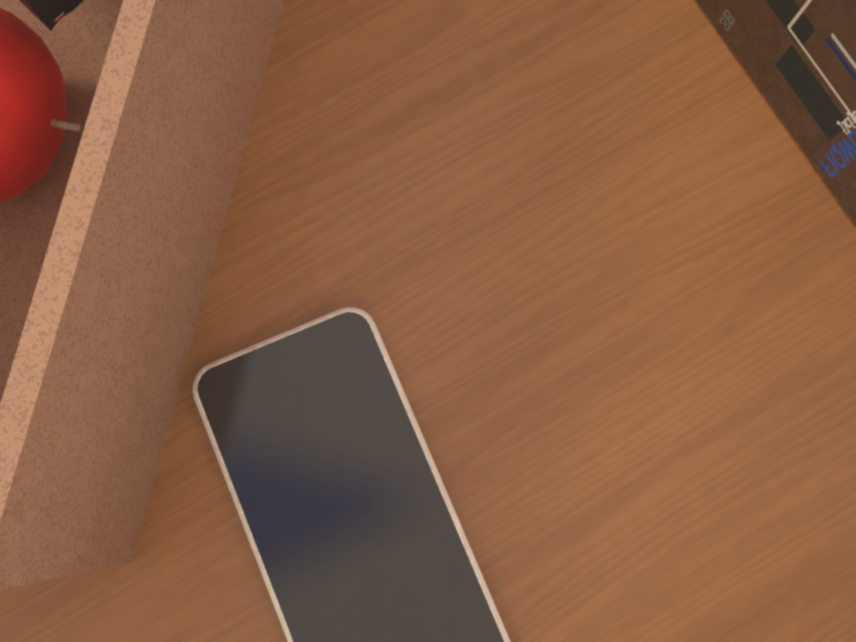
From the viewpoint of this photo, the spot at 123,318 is 280mm away.
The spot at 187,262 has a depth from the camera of 330mm.
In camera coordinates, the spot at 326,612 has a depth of 331mm.
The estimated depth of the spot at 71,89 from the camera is 372mm.
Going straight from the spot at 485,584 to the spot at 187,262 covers 153mm.
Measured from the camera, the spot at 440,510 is 338mm away.
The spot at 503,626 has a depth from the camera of 332mm.
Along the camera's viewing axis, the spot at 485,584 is 334mm out.
